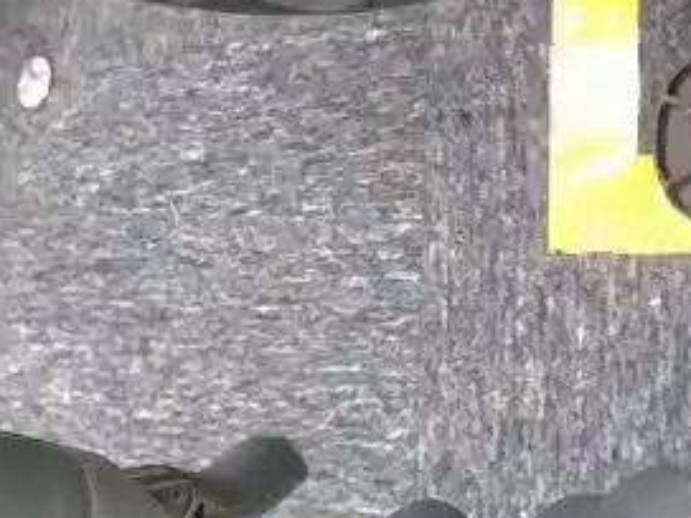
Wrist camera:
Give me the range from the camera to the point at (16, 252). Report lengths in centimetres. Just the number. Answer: 102.6
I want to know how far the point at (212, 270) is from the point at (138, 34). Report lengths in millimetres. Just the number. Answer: 230
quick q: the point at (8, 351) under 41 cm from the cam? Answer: No.
